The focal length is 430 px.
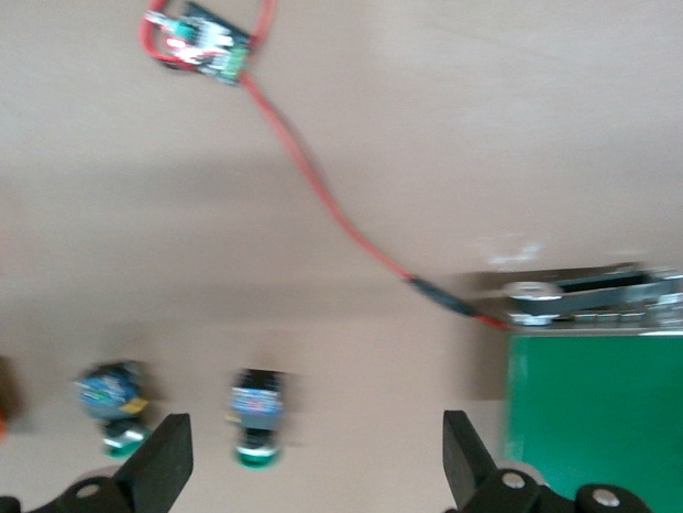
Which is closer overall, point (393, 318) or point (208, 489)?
point (393, 318)

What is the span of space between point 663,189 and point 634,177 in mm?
24

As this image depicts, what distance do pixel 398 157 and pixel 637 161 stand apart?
0.546 ft

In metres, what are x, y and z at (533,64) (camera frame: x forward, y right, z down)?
(0.280, 0.127, -0.127)

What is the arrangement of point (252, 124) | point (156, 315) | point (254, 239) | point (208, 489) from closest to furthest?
point (252, 124) → point (254, 239) → point (156, 315) → point (208, 489)

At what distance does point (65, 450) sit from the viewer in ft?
1.35

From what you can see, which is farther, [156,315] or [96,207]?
[156,315]

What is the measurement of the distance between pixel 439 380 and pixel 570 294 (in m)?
0.14

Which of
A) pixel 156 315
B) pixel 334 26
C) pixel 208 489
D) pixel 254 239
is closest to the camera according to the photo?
pixel 334 26

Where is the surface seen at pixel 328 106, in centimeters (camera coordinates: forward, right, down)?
(29.7, -0.9, -10.4)

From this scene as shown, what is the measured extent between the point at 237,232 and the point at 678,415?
1.083 feet

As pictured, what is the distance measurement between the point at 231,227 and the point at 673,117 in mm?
320

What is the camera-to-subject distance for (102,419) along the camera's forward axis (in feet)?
1.19

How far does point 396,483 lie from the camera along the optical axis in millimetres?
397

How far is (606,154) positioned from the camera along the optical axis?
29.4cm

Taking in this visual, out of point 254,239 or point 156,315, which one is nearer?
point 254,239

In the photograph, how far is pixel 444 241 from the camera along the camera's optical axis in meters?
0.32

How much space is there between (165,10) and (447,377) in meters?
0.34

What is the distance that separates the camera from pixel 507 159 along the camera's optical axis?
11.79 inches

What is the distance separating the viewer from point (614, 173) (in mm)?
297

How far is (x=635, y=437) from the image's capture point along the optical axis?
28.1 cm

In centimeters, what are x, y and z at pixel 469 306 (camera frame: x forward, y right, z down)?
(33.6, 10.1, 4.0)

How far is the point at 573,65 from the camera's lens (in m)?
0.28
